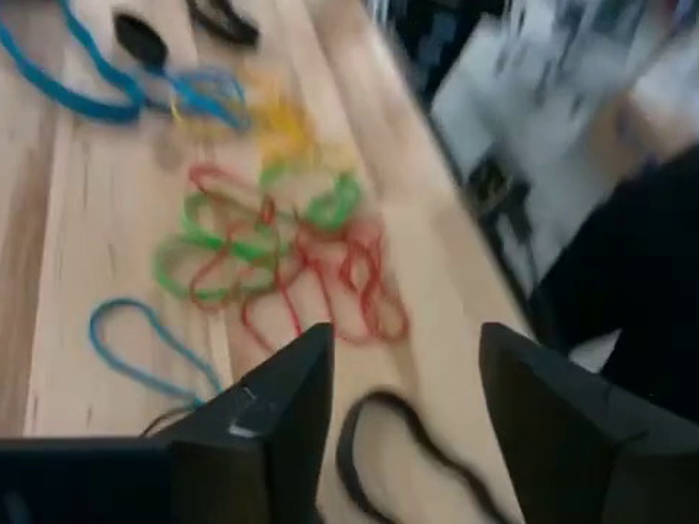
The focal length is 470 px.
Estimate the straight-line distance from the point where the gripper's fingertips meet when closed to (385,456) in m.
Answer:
0.174

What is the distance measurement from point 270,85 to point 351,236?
171mm

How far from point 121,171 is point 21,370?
136 millimetres

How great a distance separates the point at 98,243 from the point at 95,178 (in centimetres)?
4.9

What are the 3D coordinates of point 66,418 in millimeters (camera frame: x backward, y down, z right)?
(-211, 69, -124)

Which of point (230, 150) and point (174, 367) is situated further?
point (230, 150)

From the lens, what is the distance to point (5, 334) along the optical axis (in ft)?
0.730

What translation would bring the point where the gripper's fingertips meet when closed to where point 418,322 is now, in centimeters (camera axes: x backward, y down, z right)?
(-21.6, 2.2, 3.2)

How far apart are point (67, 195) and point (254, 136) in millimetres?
141

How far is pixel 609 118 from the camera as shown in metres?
1.573

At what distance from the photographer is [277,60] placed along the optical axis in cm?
44.8

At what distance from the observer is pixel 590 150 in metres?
1.622

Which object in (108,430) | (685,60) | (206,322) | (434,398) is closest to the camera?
(108,430)

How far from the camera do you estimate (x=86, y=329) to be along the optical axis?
23.7 centimetres

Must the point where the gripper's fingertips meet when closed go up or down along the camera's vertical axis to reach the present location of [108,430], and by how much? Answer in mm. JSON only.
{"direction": "down", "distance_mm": 56}

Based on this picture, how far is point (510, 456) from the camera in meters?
0.088

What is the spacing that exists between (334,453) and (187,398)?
81 mm

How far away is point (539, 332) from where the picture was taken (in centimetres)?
36.9

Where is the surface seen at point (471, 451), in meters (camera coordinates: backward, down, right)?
(-0.281, 0.115, 0.074)

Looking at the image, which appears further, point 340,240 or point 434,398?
point 340,240

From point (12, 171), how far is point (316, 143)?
0.210 m

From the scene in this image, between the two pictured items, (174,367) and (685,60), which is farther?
(685,60)

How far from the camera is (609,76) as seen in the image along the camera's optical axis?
74.38 inches

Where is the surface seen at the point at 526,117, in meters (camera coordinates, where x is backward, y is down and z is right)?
(-1.942, -0.607, 0.743)

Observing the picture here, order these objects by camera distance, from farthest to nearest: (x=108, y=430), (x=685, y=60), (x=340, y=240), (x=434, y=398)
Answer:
(x=685, y=60) > (x=340, y=240) > (x=434, y=398) > (x=108, y=430)

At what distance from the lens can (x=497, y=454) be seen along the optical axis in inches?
11.26

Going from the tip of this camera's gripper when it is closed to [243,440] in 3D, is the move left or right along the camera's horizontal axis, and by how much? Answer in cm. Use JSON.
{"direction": "left", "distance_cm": 2.9}
